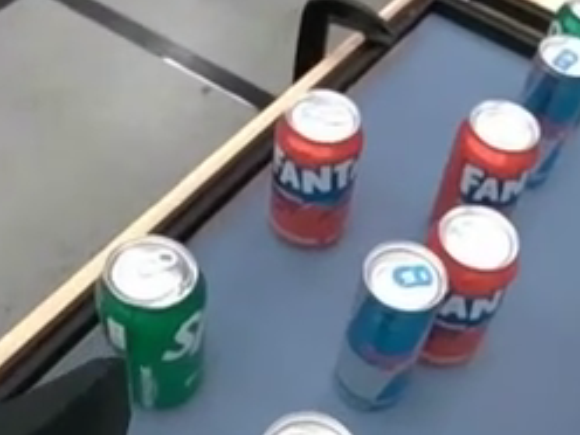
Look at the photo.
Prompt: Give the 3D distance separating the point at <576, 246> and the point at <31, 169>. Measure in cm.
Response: 138.2 cm

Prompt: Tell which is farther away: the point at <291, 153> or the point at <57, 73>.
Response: the point at <57, 73>

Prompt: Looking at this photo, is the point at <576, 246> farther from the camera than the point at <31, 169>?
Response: no

